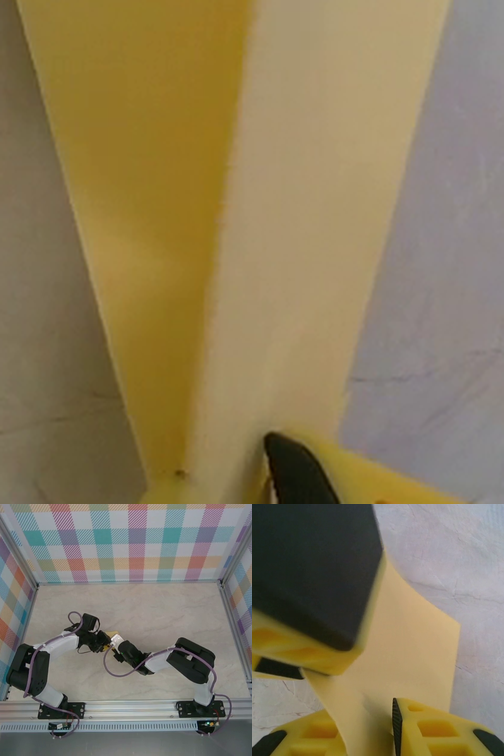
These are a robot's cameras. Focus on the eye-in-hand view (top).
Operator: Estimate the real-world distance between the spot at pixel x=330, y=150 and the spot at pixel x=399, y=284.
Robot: 5.7 cm
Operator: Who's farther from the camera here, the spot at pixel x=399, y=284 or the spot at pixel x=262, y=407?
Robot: the spot at pixel x=399, y=284
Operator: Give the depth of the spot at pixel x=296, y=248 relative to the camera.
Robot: 14.6 cm
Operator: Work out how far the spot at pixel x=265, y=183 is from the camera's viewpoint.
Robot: 13.4 cm
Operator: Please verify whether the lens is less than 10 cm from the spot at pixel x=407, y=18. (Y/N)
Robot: N
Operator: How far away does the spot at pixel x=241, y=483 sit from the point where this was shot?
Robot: 11.9 cm
